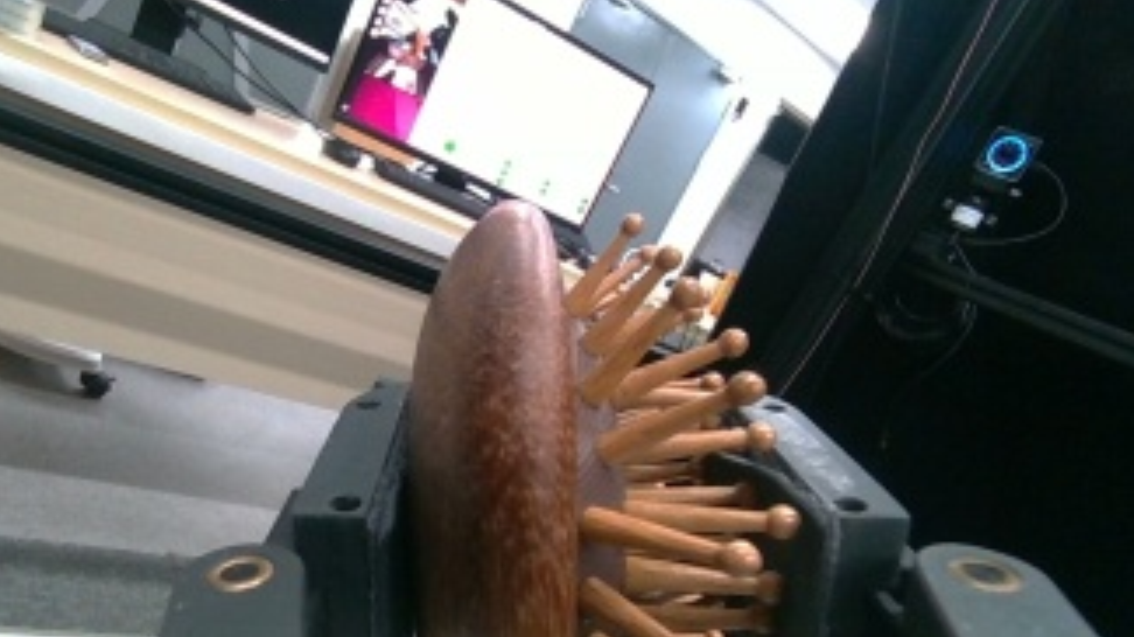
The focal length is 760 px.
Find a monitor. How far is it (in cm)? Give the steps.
Pixel: (477, 92)
Edge pixels: (360, 33), (614, 160)
Apparent size = sqrt((614 - 360)^2 + (160 - 33)^2) = 284 px
True size: about 61.4 cm
Distance = focal length * true size / apparent size = 760 * 61.4 / 284 = 164.3 cm
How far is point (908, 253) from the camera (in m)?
1.30
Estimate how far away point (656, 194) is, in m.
5.25
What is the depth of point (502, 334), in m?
0.08
